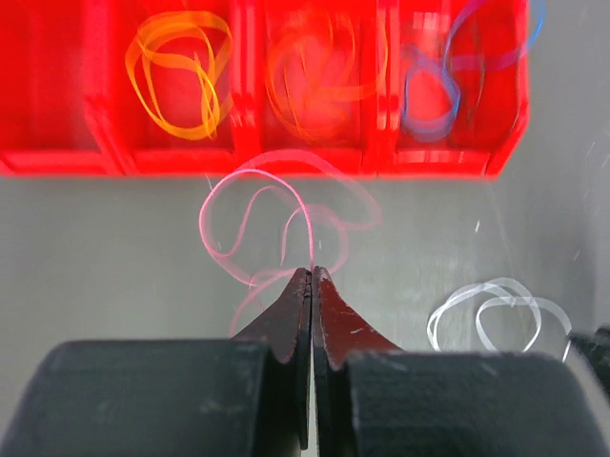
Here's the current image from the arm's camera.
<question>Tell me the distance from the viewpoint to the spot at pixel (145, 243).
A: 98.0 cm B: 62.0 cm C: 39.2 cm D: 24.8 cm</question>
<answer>C</answer>
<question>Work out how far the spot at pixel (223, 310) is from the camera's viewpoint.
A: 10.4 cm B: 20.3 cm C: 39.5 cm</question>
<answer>C</answer>
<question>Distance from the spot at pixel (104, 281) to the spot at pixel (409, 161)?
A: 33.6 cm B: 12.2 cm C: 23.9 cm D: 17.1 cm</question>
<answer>A</answer>
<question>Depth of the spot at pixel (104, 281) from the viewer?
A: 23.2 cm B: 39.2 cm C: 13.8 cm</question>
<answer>B</answer>
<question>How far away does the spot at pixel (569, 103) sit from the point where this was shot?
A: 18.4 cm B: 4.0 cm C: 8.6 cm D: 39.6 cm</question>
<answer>D</answer>
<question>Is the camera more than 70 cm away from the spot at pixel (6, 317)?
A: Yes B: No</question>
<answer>B</answer>
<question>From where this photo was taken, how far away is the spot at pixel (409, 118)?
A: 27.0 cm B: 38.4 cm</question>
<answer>B</answer>
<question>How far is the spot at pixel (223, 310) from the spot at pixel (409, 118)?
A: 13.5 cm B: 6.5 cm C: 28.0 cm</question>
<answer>C</answer>
